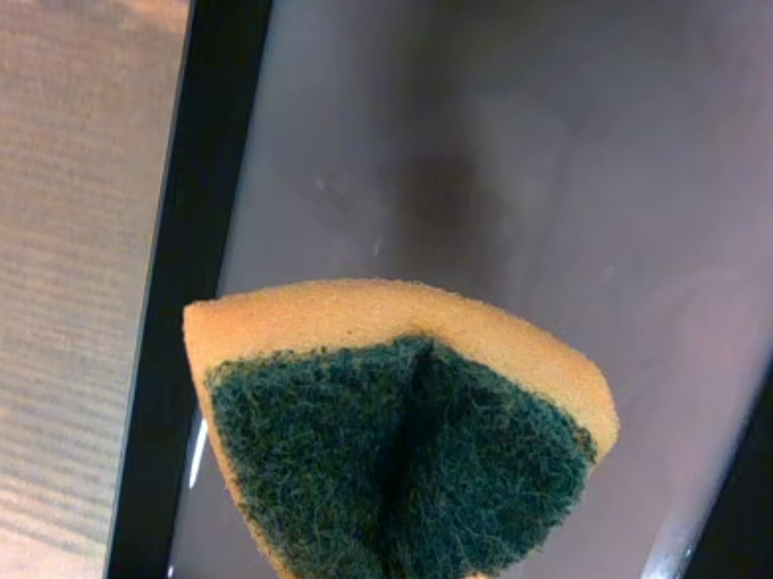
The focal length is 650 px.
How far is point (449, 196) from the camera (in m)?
0.190
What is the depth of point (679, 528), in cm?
21.3
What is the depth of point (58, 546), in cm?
23.2
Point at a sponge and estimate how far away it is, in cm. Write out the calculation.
Position in the image: (414, 425)
Edge pixels: (234, 496), (580, 492)
Apparent size = sqrt((580 - 234)^2 + (496 - 492)^2) = 346 px
Real size ≈ 4.4 cm
Depth = focal length * real size / apparent size = 650 * 4.4 / 346 = 8.3 cm
